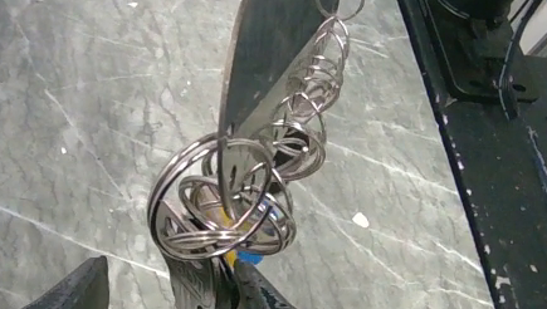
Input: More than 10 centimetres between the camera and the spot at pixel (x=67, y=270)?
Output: yes
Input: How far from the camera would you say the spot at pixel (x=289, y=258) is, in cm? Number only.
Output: 30.8
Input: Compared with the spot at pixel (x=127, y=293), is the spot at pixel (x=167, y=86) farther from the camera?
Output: yes
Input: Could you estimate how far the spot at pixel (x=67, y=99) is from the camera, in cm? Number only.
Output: 32.7
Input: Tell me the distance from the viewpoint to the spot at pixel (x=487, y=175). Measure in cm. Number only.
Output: 38.5
